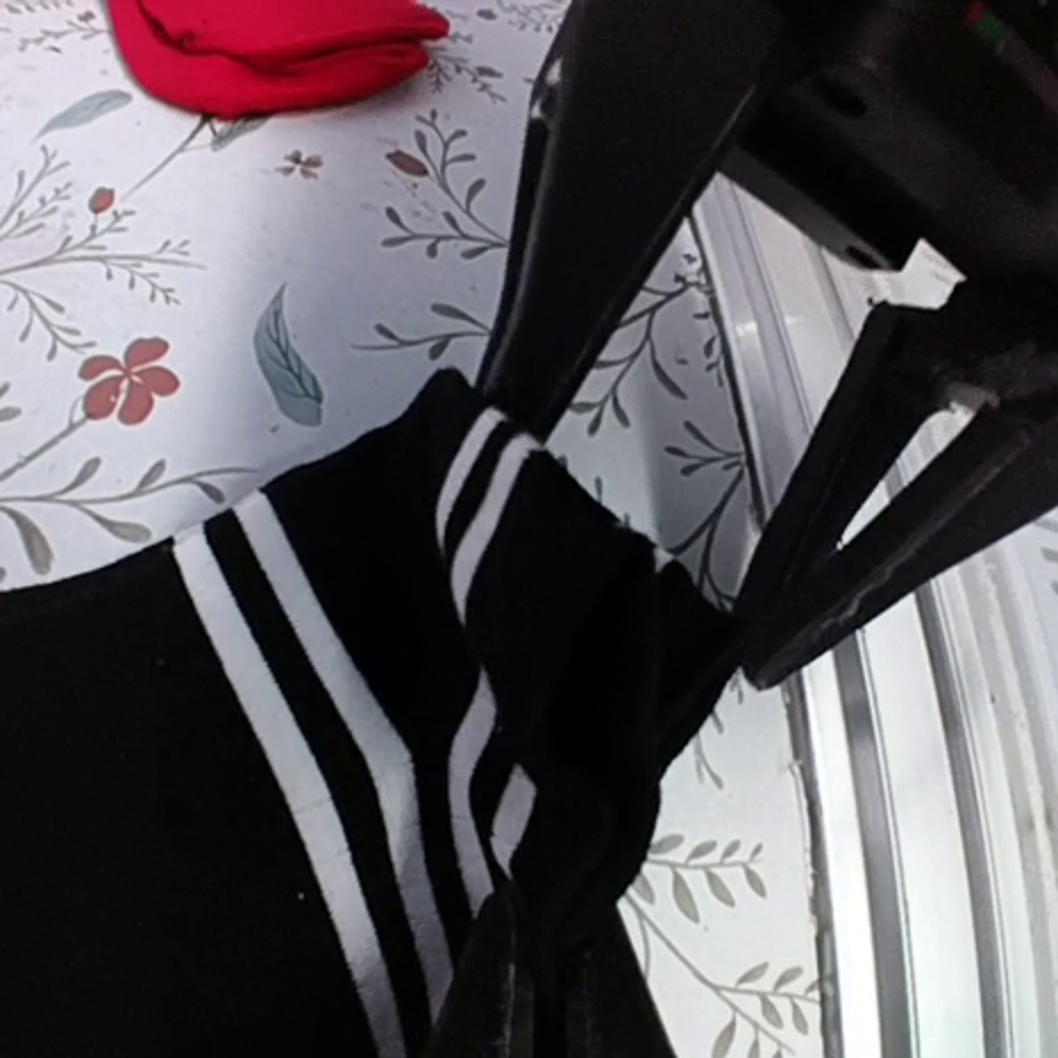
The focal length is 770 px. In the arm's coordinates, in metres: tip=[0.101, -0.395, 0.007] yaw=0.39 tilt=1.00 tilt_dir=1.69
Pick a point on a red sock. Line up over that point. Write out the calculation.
Red sock: at (219, 57)
Where the gripper would land: (530, 925)
Offset right in the picture ≈ -0.084 m
Offset up in the picture ≈ 0.170 m
Picture right, in the arm's axes = (cos(yaw), sin(yaw)) = (cos(0.39), sin(0.39)) = (0.925, 0.380)
Picture up, in the arm's axes = (-sin(yaw), cos(yaw)) = (-0.380, 0.925)
Move = offset right × picture right + offset up × picture up = -0.084 × (0.925, 0.380) + 0.170 × (-0.380, 0.925) = (-0.142, 0.125) m
New position = tip + move = (0.101, -0.395) + (-0.142, 0.125) = (-0.041, -0.270) m
Distance to move = √((-0.142)² + 0.125²) = 0.189 m
Lined up before moving (within 0.02 m)? 0.189 ≥ 0.02, so no
